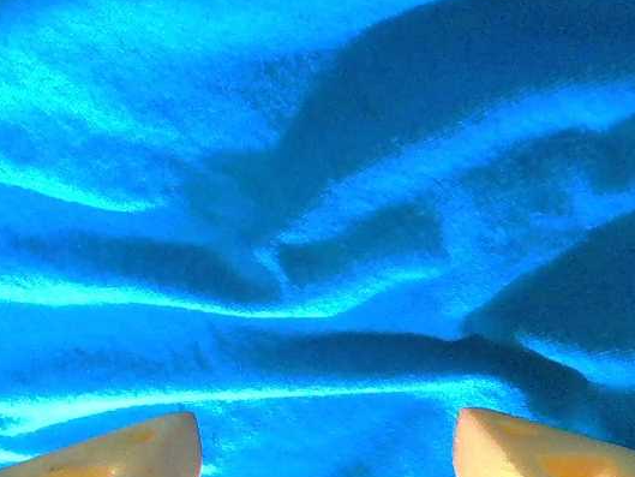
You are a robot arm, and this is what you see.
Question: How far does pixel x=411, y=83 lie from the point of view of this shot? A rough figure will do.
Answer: About 8 cm.

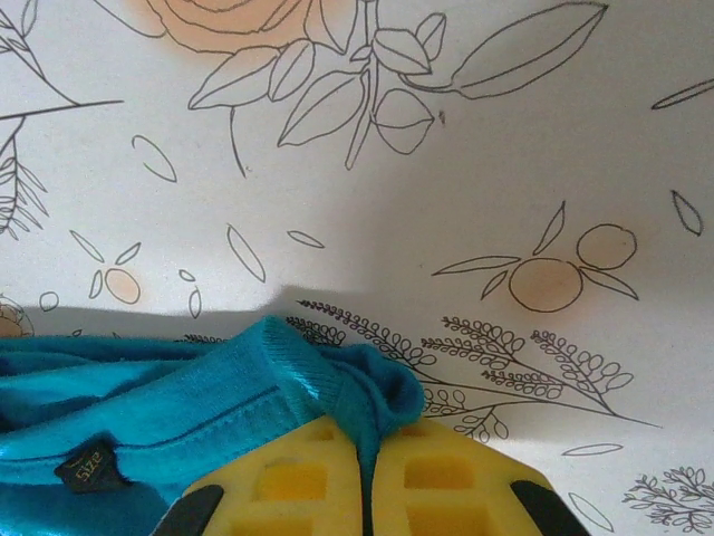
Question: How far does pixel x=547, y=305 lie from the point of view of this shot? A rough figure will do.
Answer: About 7 cm.

